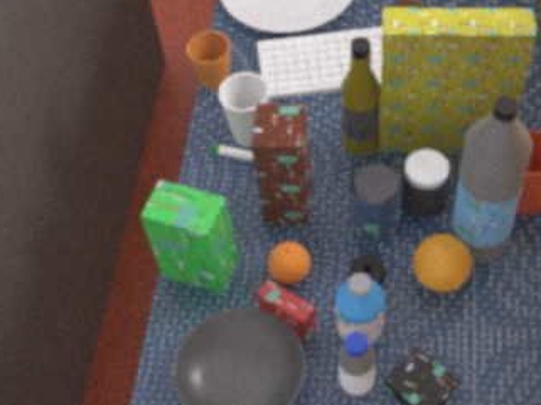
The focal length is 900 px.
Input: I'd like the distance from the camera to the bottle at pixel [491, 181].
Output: 1.19 meters
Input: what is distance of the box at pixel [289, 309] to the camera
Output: 1.26 meters
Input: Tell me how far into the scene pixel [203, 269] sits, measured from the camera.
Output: 1.32 meters
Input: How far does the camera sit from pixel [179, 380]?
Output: 1.26 meters
